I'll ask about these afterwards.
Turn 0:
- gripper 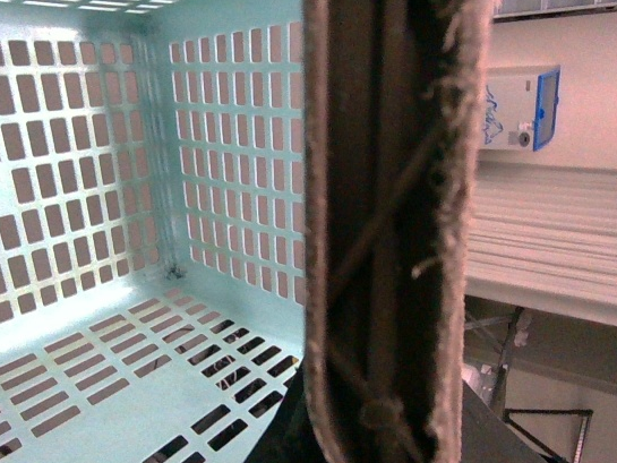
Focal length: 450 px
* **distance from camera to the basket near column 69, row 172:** 300 mm.
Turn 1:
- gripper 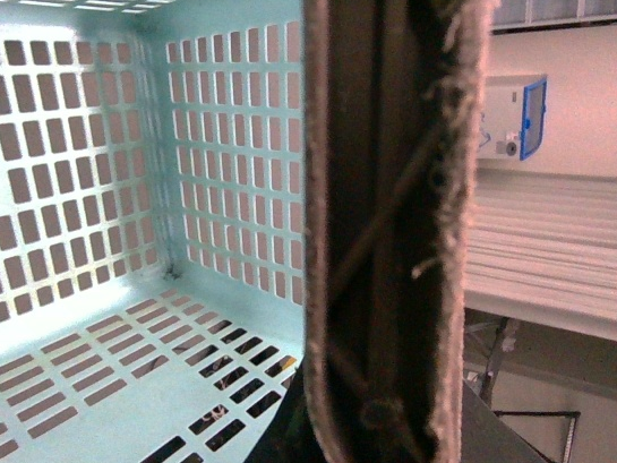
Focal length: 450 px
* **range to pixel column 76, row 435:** 248 mm.
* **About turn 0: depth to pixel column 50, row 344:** 308 mm.
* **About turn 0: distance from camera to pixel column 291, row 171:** 283 mm.
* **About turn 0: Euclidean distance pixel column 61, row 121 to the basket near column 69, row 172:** 33 mm.
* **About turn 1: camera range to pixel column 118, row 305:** 342 mm.
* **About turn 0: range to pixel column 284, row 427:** 61 mm.
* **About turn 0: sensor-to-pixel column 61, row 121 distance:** 289 mm.
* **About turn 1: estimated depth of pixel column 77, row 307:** 321 mm.
